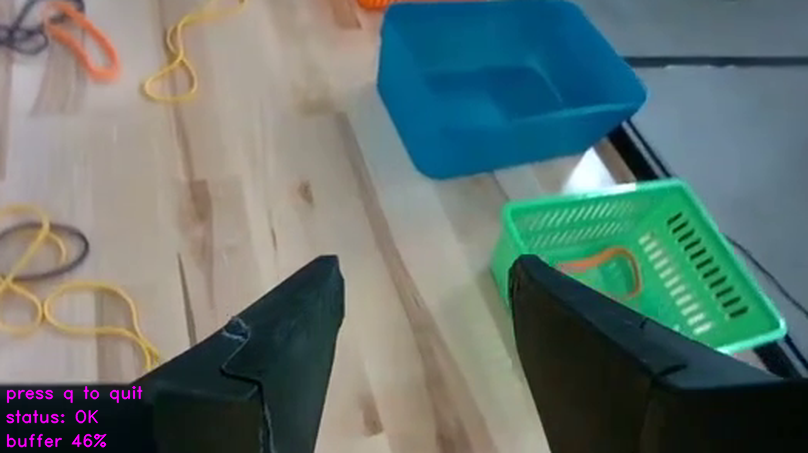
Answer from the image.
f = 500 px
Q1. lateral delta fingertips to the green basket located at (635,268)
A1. right: 16.6 centimetres

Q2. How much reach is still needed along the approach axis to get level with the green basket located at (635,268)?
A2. approximately 21.7 centimetres

